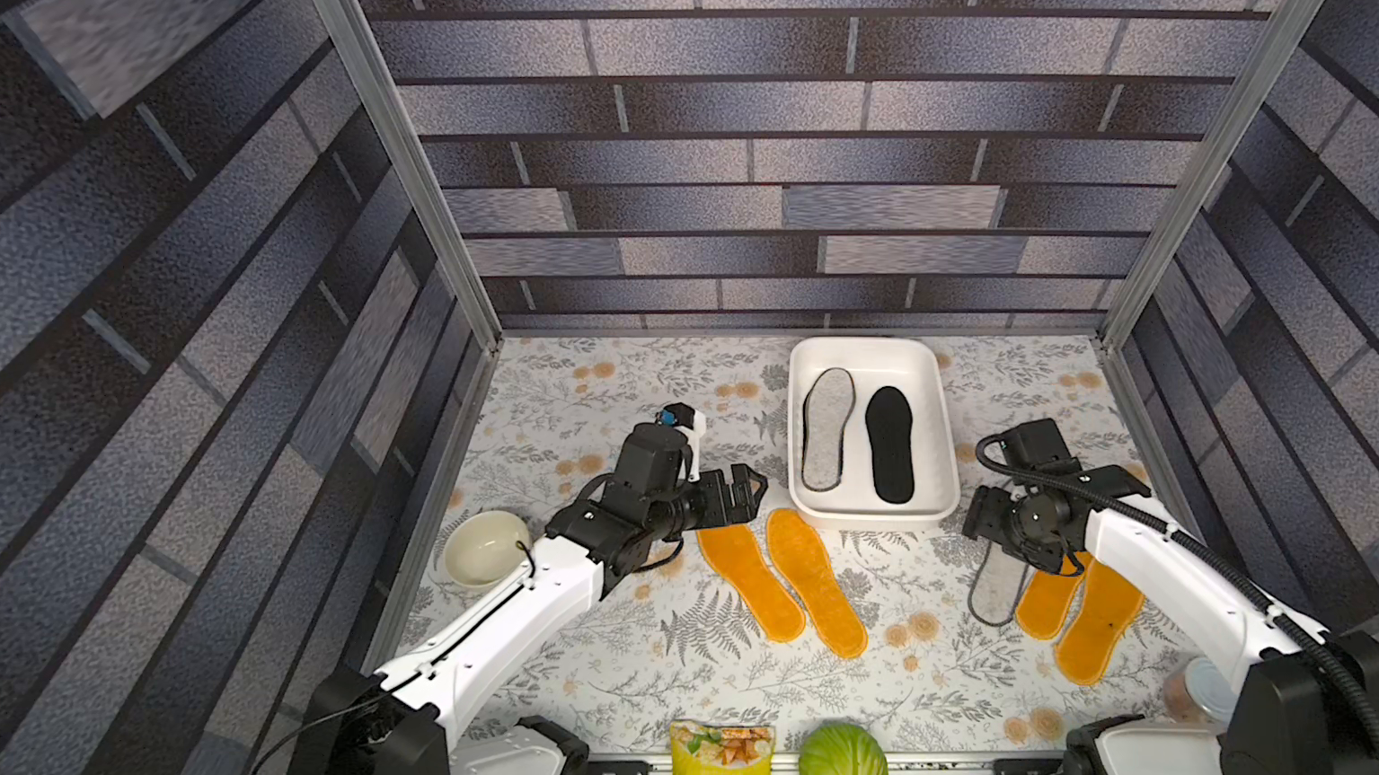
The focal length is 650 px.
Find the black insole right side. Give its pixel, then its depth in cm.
(892, 447), 104.6 cm
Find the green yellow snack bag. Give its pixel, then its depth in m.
(720, 773), 0.731 m
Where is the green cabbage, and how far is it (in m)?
(842, 773), 0.704 m
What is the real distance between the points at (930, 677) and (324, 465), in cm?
81.7
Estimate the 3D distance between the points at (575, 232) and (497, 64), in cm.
28.1
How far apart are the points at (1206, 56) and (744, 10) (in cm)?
63.3
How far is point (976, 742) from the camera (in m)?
0.795
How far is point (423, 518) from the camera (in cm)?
104.6
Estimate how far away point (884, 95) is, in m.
0.938
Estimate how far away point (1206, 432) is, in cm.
101.5
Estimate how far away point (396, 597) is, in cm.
96.7
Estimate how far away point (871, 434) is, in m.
1.066
